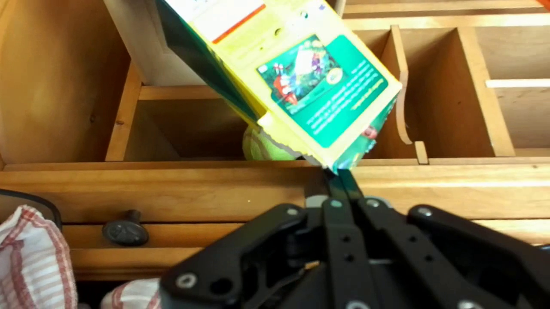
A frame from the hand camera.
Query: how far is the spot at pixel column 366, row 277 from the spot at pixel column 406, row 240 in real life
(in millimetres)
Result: About 26 millimetres.
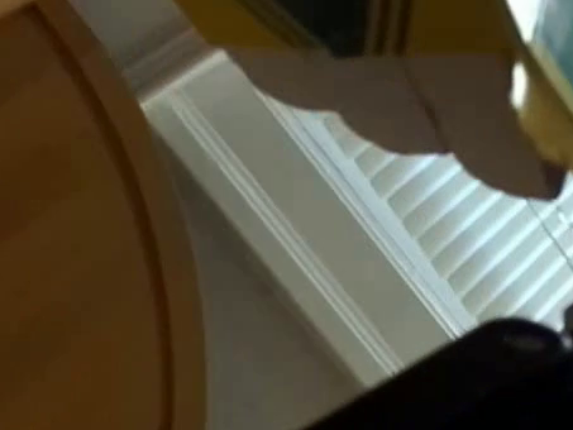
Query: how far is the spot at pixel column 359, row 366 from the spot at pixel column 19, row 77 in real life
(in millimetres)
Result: About 305 millimetres.
